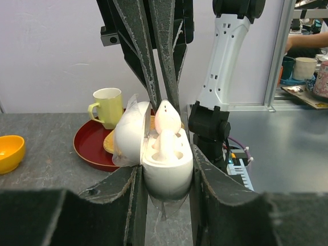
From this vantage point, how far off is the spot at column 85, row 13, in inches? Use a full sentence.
The depth of the spot at column 85, row 13 is 27.3 in.

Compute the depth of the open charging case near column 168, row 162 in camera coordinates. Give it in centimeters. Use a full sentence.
From where the picture was taken, the open charging case near column 168, row 162 is about 9.7 cm away.

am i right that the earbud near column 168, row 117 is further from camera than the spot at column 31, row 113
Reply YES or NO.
NO

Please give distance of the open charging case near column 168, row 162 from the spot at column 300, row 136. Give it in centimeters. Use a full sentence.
The open charging case near column 168, row 162 and the spot at column 300, row 136 are 66.4 cm apart.

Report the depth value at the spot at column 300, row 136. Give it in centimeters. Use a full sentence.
The distance between the lens and the spot at column 300, row 136 is 63.0 cm.

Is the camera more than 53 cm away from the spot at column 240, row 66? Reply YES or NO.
YES

